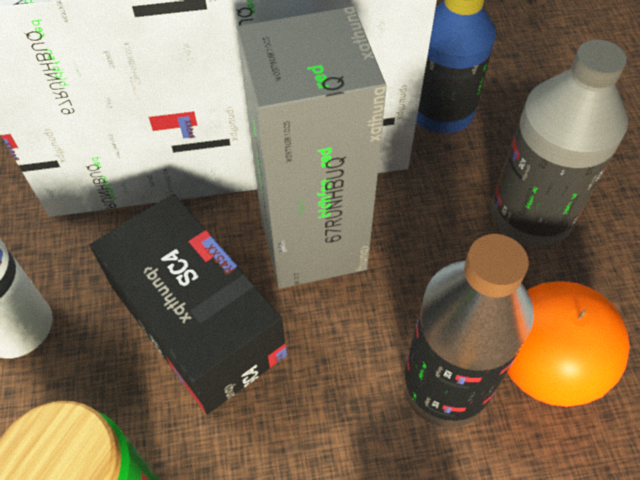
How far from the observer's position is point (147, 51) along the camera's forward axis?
17.78 inches

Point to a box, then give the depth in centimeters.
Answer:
(192, 301), 46.5 centimeters

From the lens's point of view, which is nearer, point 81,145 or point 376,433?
point 376,433

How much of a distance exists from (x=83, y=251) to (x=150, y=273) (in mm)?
115

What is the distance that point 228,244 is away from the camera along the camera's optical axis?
565mm

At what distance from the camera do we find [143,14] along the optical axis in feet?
1.40

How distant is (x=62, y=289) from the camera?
543 mm

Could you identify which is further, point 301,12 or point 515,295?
point 301,12

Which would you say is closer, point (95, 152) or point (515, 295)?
point (515, 295)

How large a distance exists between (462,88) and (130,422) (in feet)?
1.21

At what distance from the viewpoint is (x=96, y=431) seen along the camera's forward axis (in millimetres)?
353

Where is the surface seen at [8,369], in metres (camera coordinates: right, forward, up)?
(-0.227, 0.508, -0.094)

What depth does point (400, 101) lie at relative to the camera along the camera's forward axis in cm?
53.1

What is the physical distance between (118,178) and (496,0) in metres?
0.43

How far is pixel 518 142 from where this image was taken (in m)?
0.50

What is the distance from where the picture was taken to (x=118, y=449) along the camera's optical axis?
357 mm

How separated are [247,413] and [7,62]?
281mm

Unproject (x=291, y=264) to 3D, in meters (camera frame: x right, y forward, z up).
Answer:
(-0.021, 0.516, -0.018)
